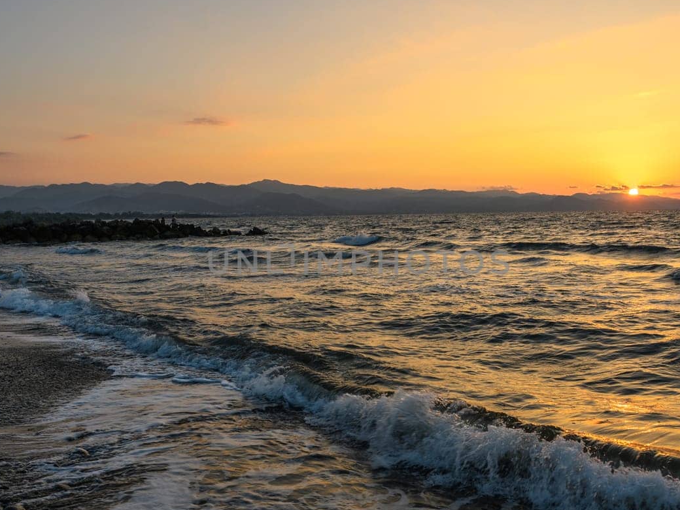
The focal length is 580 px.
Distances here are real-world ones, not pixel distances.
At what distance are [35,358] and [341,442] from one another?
6.66 metres

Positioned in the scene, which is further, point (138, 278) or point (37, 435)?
point (138, 278)

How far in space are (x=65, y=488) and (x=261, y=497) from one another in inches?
71.5

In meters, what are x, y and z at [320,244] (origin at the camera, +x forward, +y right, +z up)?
(49.04, -1.66, 0.83)

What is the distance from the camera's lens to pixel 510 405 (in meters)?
7.65

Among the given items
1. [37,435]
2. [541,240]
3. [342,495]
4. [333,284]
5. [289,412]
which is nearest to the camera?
[342,495]

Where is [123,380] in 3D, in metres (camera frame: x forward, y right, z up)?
(9.65, -3.57, -2.07)

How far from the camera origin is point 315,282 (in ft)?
73.7

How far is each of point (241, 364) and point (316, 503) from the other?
547 cm

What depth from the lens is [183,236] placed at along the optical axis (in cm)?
6315

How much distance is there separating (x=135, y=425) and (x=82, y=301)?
38.0 feet

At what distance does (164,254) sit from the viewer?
38.5 meters

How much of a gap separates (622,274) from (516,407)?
17.9m

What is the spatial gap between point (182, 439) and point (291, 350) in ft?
13.8

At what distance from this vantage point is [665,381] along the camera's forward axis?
8.75 m

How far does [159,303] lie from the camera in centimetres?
1761

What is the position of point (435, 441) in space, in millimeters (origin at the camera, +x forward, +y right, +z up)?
(6651, 1101, -2151)

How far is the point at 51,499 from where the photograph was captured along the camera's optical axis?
519 cm

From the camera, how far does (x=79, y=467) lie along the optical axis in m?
5.95

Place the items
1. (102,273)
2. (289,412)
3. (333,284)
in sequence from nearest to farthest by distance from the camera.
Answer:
1. (289,412)
2. (333,284)
3. (102,273)

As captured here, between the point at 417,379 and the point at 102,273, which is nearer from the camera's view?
the point at 417,379

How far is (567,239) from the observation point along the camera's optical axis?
45.2 meters
